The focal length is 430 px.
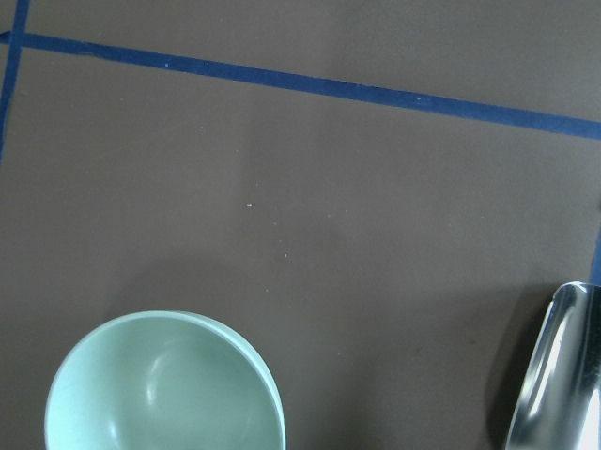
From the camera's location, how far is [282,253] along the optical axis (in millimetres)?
279

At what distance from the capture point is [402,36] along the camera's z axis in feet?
0.875

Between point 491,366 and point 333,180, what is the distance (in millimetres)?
148

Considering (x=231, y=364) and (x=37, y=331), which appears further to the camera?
(x=37, y=331)

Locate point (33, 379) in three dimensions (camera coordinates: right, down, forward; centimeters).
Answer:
(-18.8, 10.9, 30.2)

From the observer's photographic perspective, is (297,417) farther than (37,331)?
No

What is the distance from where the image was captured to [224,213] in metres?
0.283

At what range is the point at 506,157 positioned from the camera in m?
0.260

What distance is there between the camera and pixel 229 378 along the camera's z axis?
0.276m

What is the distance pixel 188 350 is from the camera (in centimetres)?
27.8

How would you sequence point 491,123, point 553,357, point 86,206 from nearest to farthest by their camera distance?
point 553,357
point 491,123
point 86,206

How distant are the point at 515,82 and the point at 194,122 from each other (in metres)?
0.200

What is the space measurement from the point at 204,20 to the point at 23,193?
17.2cm

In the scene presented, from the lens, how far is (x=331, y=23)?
272 mm

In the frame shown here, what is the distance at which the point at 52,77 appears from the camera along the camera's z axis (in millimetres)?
297

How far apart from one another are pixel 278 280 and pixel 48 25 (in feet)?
0.774

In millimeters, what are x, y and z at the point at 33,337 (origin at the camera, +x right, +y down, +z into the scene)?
(-187, 79, 302)

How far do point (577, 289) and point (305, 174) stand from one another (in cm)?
17.2

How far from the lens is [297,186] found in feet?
0.908

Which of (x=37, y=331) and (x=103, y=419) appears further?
(x=37, y=331)

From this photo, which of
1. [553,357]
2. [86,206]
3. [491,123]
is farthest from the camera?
[86,206]

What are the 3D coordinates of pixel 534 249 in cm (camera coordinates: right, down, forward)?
(13.9, 1.6, 25.9)

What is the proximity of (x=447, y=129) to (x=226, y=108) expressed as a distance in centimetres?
13.9
